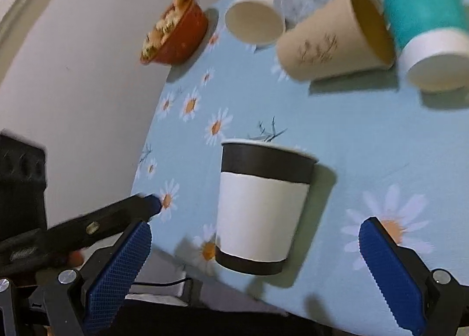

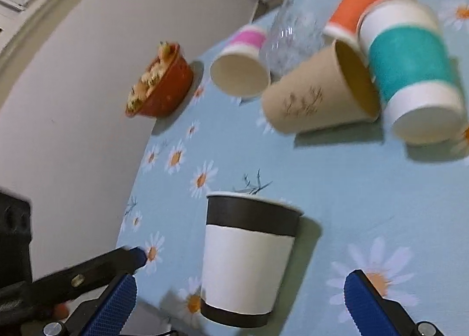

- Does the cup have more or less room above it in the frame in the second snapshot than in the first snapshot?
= more
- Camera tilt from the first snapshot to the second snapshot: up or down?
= up
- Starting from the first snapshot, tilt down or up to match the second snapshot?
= up
